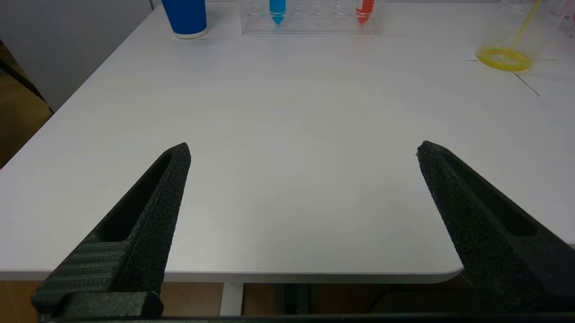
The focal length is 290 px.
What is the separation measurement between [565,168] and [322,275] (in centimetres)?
26.7

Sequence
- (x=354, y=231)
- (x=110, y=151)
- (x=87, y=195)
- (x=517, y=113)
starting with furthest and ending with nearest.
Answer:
1. (x=517, y=113)
2. (x=110, y=151)
3. (x=87, y=195)
4. (x=354, y=231)

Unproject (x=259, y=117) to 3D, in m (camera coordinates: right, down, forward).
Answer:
(-0.029, -0.048, 0.338)

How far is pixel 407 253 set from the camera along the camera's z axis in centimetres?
22.1

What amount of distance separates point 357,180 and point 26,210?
0.298m

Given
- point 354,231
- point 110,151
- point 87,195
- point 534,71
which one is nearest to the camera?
point 354,231

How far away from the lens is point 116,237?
76 millimetres

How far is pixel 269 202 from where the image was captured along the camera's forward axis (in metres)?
0.256

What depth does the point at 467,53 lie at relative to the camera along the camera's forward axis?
45.3 cm

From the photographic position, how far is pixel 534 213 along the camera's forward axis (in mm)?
245

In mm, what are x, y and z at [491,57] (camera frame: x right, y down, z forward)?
(311, -154, 431)

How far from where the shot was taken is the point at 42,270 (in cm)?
21.6

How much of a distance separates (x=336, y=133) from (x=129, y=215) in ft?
0.859

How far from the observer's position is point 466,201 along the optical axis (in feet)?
0.289

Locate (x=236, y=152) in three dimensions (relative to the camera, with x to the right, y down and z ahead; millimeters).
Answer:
(-49, -7, 299)

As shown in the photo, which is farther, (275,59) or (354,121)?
(275,59)

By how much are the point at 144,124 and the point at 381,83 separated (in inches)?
11.93

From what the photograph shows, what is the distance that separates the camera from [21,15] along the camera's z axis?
70.3cm

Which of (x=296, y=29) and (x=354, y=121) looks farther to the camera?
(x=296, y=29)

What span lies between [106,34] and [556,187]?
89.8cm

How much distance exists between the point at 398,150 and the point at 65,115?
0.387m

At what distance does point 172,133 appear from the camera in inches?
12.61

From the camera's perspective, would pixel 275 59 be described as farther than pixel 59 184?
Yes
